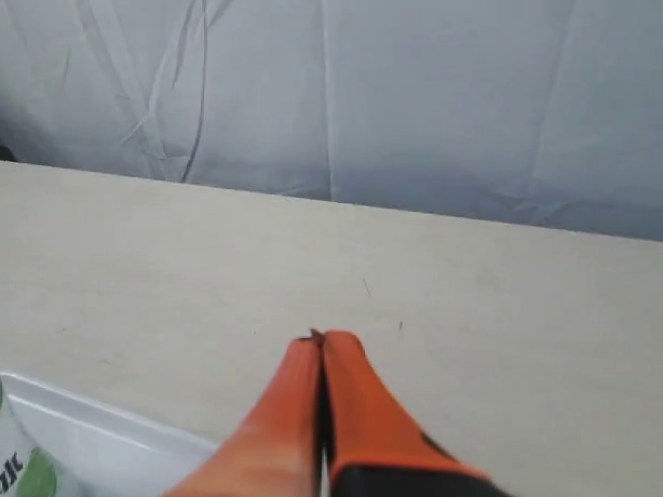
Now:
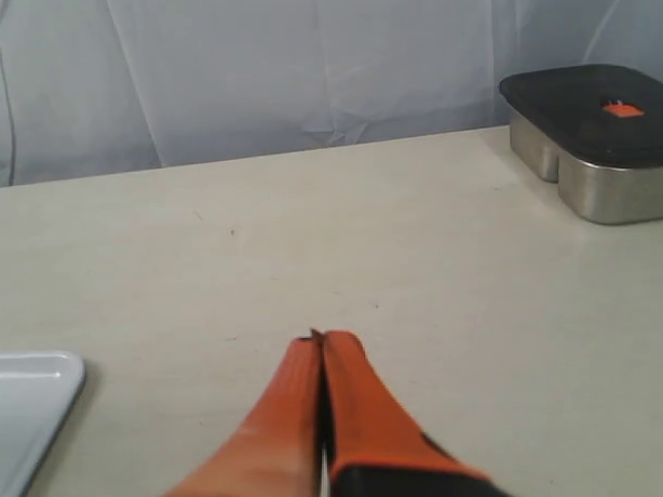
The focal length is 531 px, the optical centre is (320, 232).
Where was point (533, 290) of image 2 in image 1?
out of view
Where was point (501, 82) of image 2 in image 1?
out of view
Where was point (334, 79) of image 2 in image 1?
[547, 150]
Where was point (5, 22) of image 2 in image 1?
[218, 25]
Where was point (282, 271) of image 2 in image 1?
[449, 410]
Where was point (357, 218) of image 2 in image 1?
[544, 357]
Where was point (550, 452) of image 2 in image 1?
out of view
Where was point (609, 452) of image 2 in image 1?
out of view
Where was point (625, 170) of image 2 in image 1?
out of view
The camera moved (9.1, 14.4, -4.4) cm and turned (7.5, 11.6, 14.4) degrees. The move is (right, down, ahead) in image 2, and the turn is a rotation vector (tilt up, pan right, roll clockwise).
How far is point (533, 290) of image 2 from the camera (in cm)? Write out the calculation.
In image 1: out of view, so can't triangulate
Estimated depth ≈ 41.2 cm
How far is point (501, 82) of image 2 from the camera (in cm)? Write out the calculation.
In image 1: out of view, so can't triangulate
Estimated depth ≈ 60.5 cm
